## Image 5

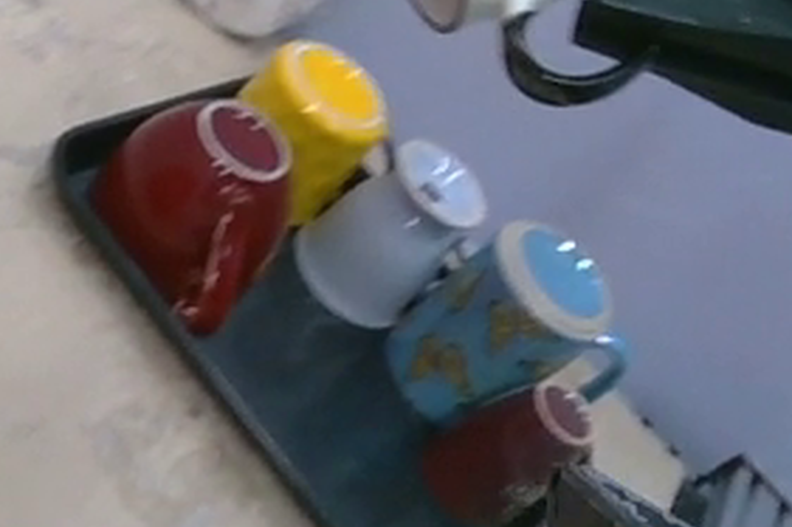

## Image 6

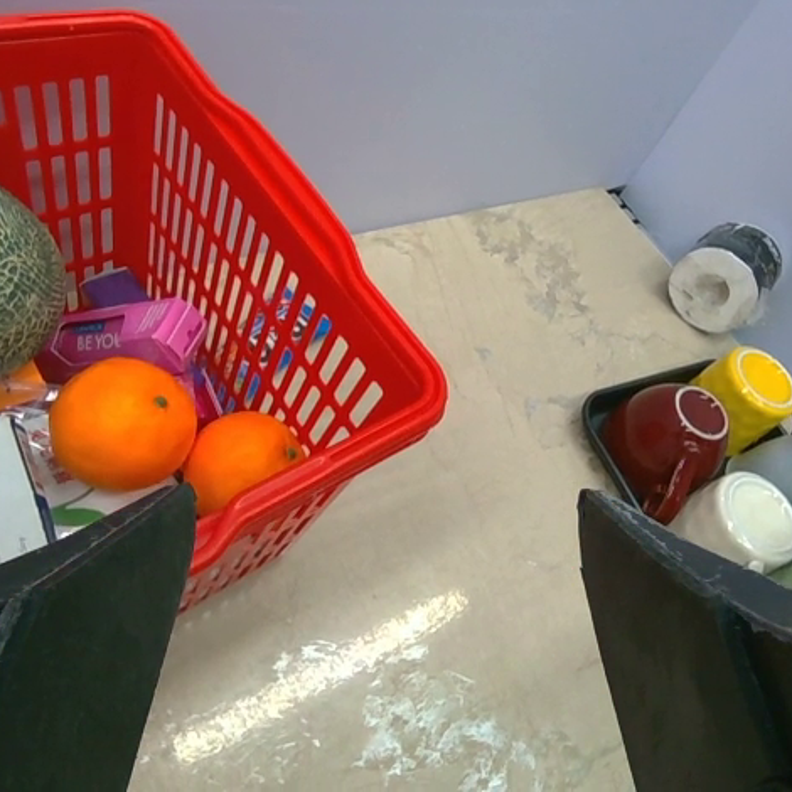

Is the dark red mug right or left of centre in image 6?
right
